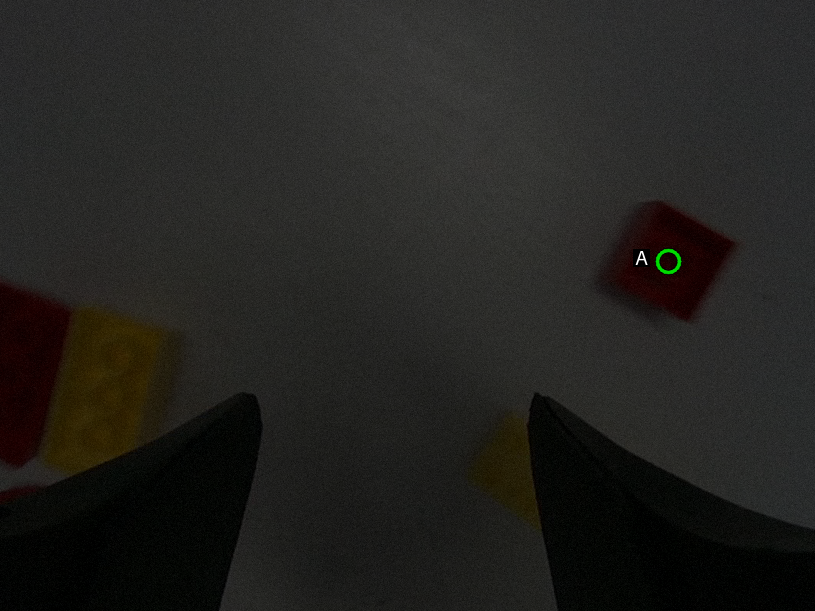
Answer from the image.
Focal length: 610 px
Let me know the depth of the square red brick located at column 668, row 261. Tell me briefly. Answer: Its depth is about 21.1 centimeters.
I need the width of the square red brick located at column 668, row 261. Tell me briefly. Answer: 3.7 centimeters, roughly.
